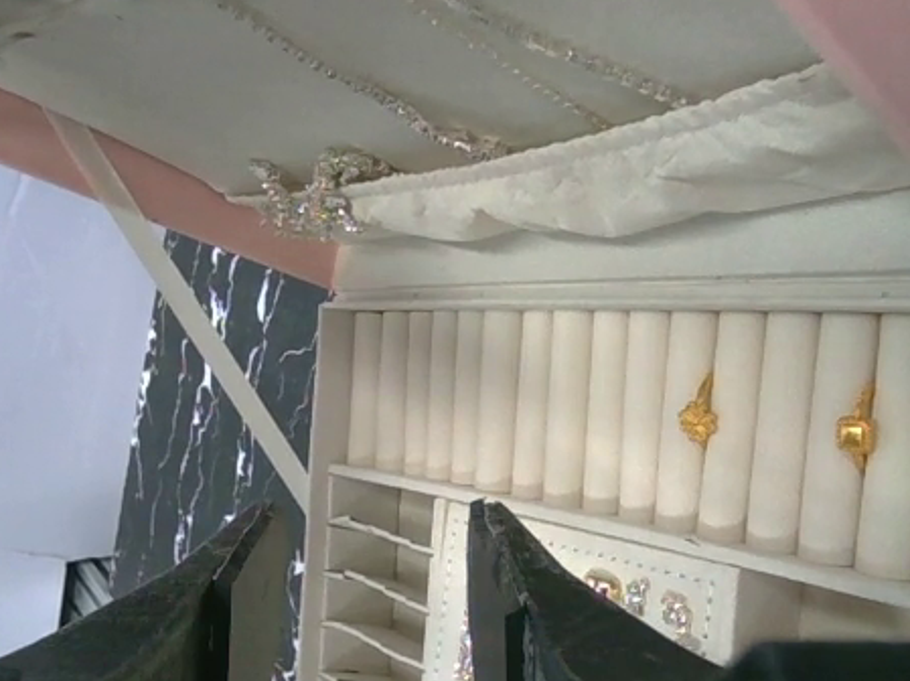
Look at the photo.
Is the tool tip left of the box lid at pixel x=191, y=57? Answer yes or no.
No.

How far forward along the tool axis does the box lid at pixel x=191, y=57 sit relative to the gripper's fingertips?
11.0 centimetres.

